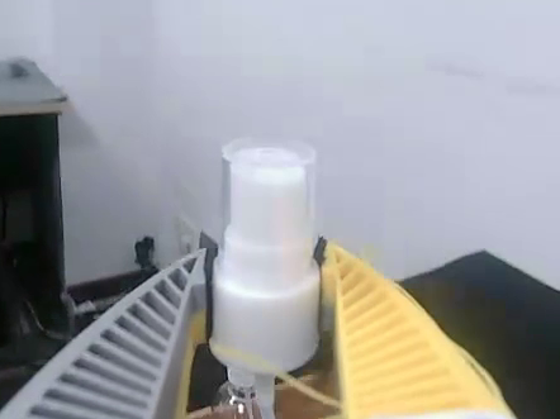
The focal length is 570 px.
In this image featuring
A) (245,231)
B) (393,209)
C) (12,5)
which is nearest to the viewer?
(245,231)

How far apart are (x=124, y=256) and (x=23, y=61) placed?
0.533m

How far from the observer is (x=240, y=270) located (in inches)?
4.83

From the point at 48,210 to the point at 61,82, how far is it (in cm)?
30.4

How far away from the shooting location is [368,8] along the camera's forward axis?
0.732 metres

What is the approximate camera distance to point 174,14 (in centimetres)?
114.7

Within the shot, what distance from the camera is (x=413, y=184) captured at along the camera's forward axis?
73.8 centimetres

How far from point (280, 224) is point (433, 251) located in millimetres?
649

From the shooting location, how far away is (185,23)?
111.9 centimetres

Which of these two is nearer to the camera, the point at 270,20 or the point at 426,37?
the point at 426,37

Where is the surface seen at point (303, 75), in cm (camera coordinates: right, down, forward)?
(3.6, -20.4, 86.4)

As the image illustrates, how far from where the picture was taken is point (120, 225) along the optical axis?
145.1cm

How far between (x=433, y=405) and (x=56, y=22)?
4.245 ft

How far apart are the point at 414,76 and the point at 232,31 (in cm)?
41.3

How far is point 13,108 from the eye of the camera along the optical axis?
3.630ft

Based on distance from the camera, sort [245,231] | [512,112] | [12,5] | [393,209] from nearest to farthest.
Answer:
1. [245,231]
2. [512,112]
3. [393,209]
4. [12,5]

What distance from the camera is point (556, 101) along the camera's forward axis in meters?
0.567

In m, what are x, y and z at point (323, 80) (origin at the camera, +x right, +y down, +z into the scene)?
(0.064, -0.188, 0.829)

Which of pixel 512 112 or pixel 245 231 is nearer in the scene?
pixel 245 231

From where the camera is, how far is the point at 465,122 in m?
0.654

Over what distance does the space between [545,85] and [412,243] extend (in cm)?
27.2

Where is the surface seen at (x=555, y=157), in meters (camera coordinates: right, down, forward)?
(0.280, -0.053, 0.583)

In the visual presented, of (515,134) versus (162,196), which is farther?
(162,196)
